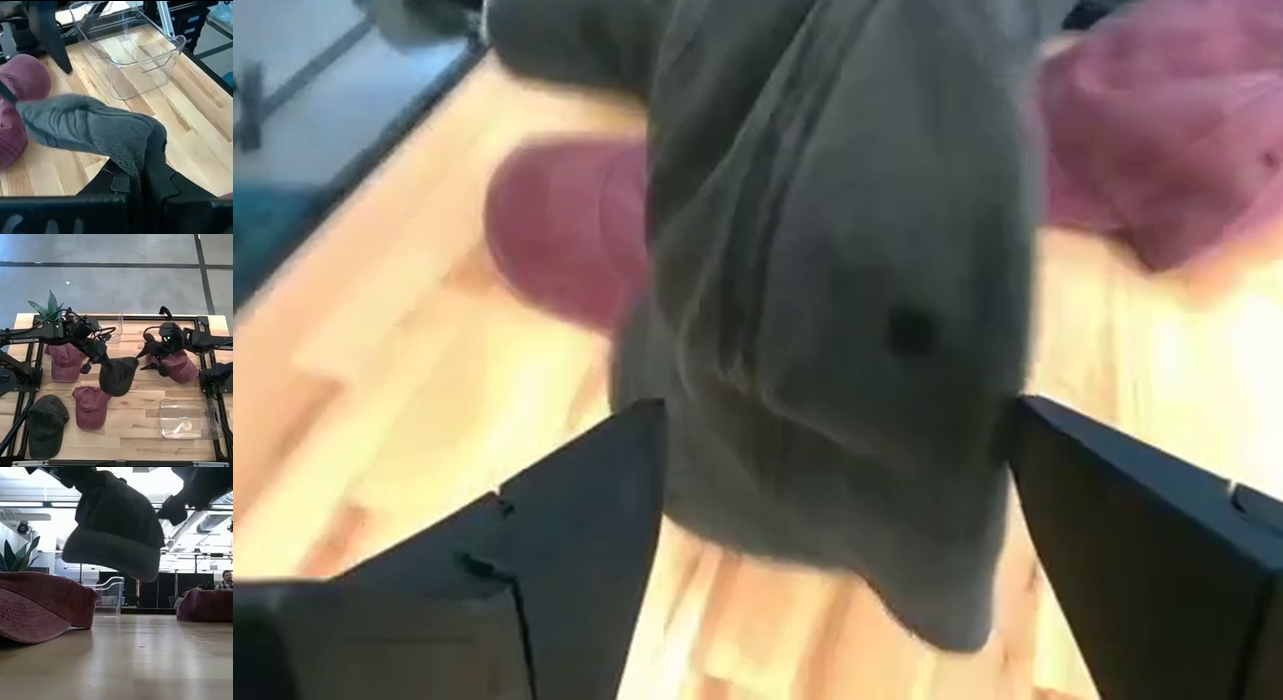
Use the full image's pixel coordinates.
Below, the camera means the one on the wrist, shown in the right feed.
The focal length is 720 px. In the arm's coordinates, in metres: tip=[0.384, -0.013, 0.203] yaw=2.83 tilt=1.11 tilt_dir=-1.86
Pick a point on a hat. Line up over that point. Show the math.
Hat: at (838, 278)
Going straight down, the gripper lands at: (848, 507)
Error right in the picture ≈ -0.002 m
Error up in the picture ≈ 0.022 m
Picture right, in the arm's axes = (cos(yaw), sin(yaw)) = (cos(2.83), sin(2.83)) = (-0.952, 0.307)
Picture up, in the arm's axes = (-sin(yaw), cos(yaw)) = (-0.307, -0.952)
Move = error right · picture right + error up · picture up = -0.002 · (-0.952, 0.307) + 0.022 · (-0.307, -0.952) = (-0.005, -0.022) m
New position = tip + move = (0.384, -0.013) + (-0.005, -0.022) = (0.379, -0.035) m
Distance to move = √((-0.005)² + (-0.022)²) = 0.023 m
Lined up to begin with (within 0.02 m)? 0.023 ≥ 0.02, so no
